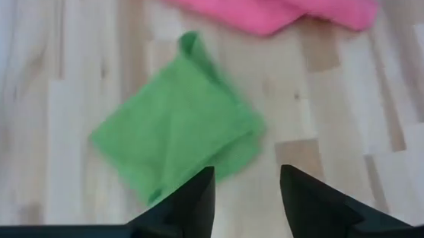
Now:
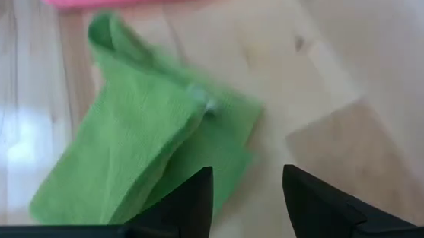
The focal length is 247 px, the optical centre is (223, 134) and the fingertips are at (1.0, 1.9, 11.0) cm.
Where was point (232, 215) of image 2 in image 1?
[234, 178]
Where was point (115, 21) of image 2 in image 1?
[200, 36]
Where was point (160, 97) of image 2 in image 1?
[219, 103]
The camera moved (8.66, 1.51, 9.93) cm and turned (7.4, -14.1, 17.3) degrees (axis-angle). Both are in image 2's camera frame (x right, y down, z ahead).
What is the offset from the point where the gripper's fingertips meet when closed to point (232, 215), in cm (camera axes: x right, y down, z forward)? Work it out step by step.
Same point in image 1: (234, 178)
Lens distortion: small
With the camera's turn undone = (234, 178) rotated by (-7.4, 14.1, -17.3) degrees = (316, 199)
Shift in x = 316 - 232 = 84 px
Pixels from centre = 316 - 223 = 93 px
Depth = (focal length * move right - pixels from centre * move ahead) / shift = (247 * 8.66 - 93 * 9.93) / 84 = (2139.02 - 923.49) / 84 = 1215.53 / 84 = 14.5 cm
Right of the camera = (x - centre x) * depth / focal length = (232 - 223) * 14.5 / 247 = 0.5 cm
Down from the camera = (y - centre y) * depth / focal length = (215 - 134) * 14.5 / 247 = 4.8 cm
From the fingertips = (right, down, depth) - fingertips = (0.5, 4.8, 14.5) - (1.0, 1.9, 11.0) = (-0.5, 2.9, 3.5) cm
Between the fingers? no
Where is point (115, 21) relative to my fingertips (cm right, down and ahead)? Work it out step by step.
Same point in image 1: (200, 36)
Lens distortion: small
With the camera's turn undone = (200, 36) rotated by (-7.4, 14.1, -17.3) degrees = (238, 73)
Shift in x = 238 - 115 = 123 px
Pixels from centre = 238 - 223 = 15 px
Depth = (focal length * move right - pixels from centre * move ahead) / shift = (247 * 8.66 - 15 * 9.93) / 123 = (2139.02 - 148.95) / 123 = 1990.07 / 123 = 16.2 cm
Right of the camera = (x - centre x) * depth / focal length = (115 - 223) * 16.2 / 247 = -7.1 cm
Down from the camera = (y - centre y) * depth / focal length = (21 - 134) * 16.2 / 247 = -7.4 cm
From the fingertips = (right, down, depth) - fingertips = (-7.1, -7.4, 16.2) - (1.0, 1.9, 11.0) = (-8.1, -9.3, 5.2) cm
Between the fingers? no
